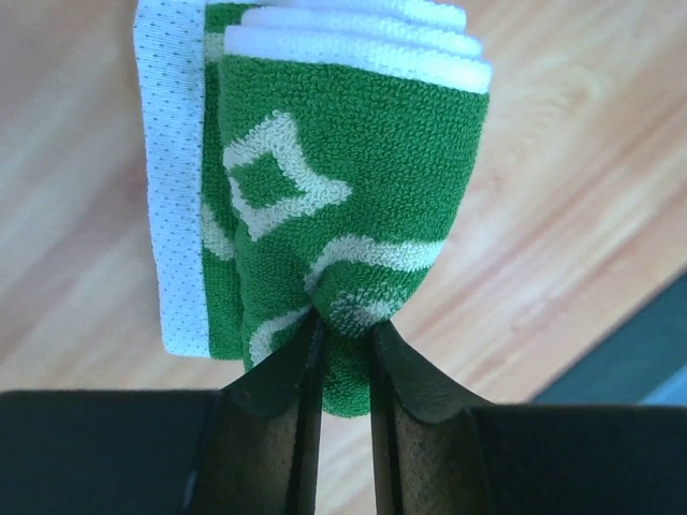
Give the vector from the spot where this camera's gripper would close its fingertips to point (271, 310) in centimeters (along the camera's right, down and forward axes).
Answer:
(-2.3, -0.5, -2.1)

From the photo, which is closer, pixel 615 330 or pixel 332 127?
pixel 332 127

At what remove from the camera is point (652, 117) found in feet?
0.635

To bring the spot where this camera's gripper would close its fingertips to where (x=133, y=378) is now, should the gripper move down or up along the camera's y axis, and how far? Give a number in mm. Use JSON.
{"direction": "down", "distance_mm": 26}

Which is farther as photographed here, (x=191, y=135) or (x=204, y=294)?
(x=204, y=294)

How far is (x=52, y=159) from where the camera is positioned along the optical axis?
0.119 metres

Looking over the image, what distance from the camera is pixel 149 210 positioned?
0.431 ft

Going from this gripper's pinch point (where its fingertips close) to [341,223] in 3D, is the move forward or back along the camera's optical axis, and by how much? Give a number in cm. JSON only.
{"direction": "back", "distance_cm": 4.1}

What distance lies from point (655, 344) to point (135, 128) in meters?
0.355

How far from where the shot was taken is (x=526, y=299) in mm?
229

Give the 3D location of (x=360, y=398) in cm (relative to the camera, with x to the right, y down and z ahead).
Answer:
(0.3, 4.3, 13.0)

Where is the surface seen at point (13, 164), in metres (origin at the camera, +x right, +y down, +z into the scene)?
(-0.095, -0.027, 0.116)

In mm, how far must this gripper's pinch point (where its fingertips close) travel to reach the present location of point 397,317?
56

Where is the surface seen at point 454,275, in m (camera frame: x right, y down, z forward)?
(0.049, 0.007, 0.199)

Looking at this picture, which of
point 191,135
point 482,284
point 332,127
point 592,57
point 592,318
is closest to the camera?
point 332,127

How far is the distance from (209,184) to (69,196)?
0.140ft

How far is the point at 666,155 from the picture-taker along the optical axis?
210mm

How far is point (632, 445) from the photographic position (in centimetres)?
3.1

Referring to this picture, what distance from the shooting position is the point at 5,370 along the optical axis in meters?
0.145

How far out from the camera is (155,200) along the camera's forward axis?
12.9cm

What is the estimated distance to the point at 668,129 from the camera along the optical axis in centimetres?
20.1

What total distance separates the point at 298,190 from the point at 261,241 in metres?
0.020

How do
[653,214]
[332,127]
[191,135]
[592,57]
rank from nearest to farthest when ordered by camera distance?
[332,127] < [191,135] < [592,57] < [653,214]

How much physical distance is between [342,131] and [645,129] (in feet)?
0.577

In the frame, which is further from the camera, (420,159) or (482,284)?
(482,284)

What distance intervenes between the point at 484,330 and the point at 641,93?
13.4cm

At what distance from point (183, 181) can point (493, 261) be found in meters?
0.145
